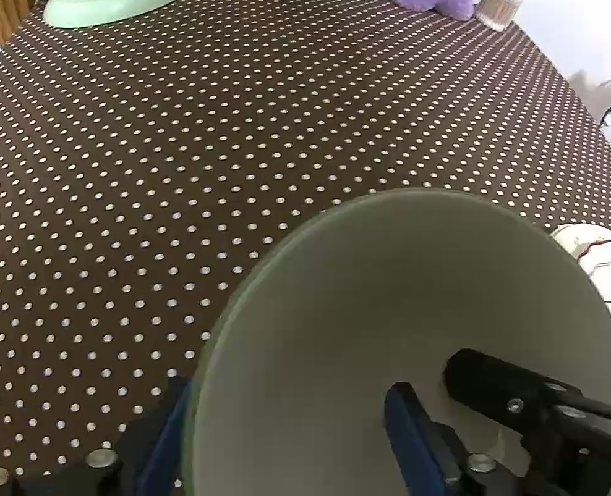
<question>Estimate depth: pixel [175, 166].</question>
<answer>21.5 centimetres</answer>
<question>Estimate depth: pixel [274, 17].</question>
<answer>32.2 centimetres</answer>
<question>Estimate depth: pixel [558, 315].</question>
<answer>10.4 centimetres</answer>
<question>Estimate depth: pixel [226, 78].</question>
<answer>26.5 centimetres</answer>
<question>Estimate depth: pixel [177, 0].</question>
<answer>32.5 centimetres</answer>
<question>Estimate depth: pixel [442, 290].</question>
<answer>11.8 centimetres</answer>
